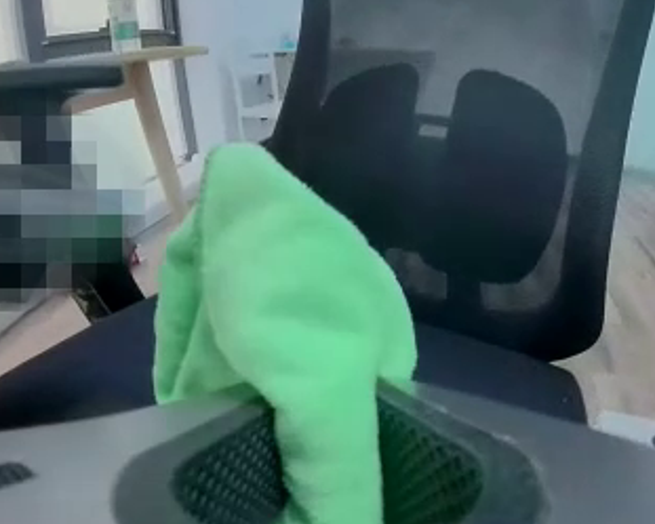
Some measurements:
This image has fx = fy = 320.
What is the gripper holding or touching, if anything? A green cloth
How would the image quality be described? Somewhat soft, with a pixelated area at left
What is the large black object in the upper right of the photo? An office chair backrest
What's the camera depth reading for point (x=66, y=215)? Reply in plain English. The range from the camera to point (x=66, y=215) is 0.130m.
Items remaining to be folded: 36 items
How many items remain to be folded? 36 items
